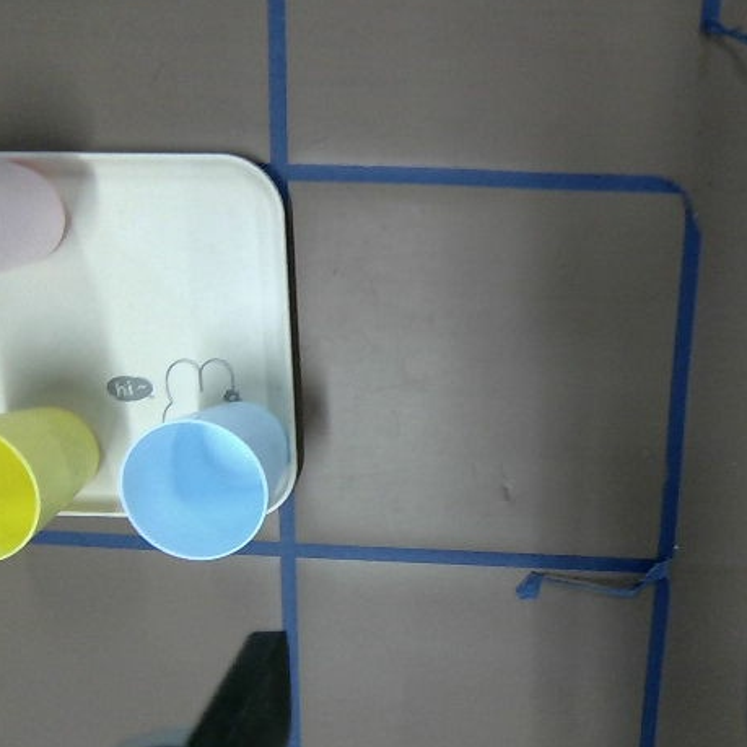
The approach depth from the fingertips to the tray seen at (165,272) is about 29 cm.
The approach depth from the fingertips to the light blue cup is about 27 cm.
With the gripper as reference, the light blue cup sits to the left.
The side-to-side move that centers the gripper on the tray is 19 cm left.
